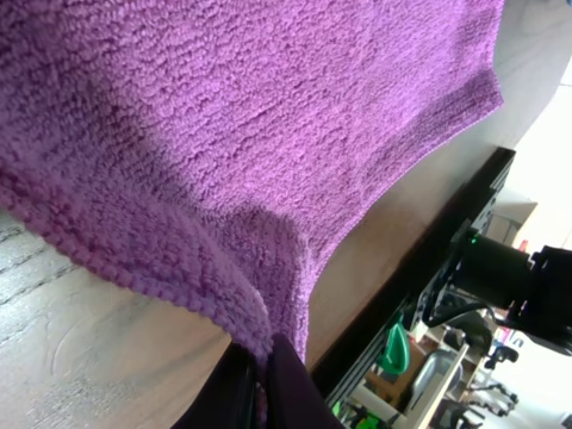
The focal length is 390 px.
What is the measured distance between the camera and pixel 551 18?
458 mm

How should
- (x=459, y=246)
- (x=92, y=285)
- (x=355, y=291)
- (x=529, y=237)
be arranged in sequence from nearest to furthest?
(x=92, y=285)
(x=355, y=291)
(x=459, y=246)
(x=529, y=237)

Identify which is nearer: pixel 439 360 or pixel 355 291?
pixel 355 291

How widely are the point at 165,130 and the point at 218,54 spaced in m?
0.026

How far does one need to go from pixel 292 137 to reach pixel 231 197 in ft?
0.113

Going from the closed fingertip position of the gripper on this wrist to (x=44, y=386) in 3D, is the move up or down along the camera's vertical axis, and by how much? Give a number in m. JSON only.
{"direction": "down", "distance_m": 0.018}

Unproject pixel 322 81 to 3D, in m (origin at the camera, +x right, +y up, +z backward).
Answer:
(0.013, 0.050, -0.147)

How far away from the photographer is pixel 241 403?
0.204 ft

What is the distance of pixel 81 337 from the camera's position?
0.114 metres

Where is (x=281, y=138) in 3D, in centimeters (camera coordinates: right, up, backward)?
(-0.2, 2.8, -14.2)

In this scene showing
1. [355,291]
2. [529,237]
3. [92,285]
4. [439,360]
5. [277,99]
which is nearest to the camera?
[92,285]

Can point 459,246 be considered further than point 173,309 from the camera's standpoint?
Yes

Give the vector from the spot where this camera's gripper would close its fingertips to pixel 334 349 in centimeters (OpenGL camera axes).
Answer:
(4.6, -7.5, -22.0)

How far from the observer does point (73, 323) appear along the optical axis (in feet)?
0.357

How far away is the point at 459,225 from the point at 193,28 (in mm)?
385

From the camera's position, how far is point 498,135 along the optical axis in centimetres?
50.1

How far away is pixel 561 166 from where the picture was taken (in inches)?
139.10

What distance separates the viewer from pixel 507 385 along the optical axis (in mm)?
4021

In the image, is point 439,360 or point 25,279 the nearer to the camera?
point 25,279

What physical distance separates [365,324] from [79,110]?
0.304 metres

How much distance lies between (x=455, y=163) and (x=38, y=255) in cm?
37.5

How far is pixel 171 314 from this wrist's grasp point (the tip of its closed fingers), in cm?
5.9

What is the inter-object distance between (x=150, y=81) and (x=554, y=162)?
13.856ft

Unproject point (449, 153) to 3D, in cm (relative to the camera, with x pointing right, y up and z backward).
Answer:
(14.4, 5.4, -35.3)

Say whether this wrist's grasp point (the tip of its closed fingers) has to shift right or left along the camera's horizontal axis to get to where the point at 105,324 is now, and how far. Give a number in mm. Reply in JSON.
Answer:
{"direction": "left", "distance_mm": 50}

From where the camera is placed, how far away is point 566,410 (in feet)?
12.487

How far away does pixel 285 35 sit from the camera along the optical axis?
122mm
